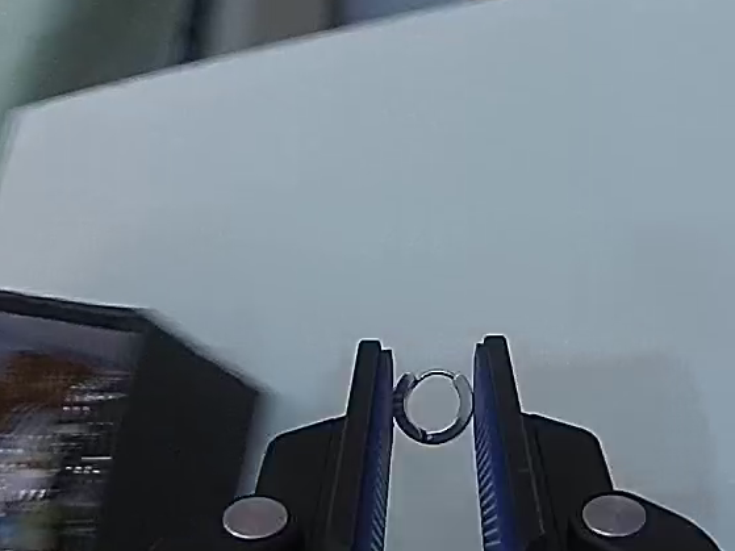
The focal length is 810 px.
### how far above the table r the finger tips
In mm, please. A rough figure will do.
66 millimeters.

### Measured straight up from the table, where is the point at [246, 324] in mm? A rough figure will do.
0 millimeters.

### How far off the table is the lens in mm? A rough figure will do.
189 millimeters.

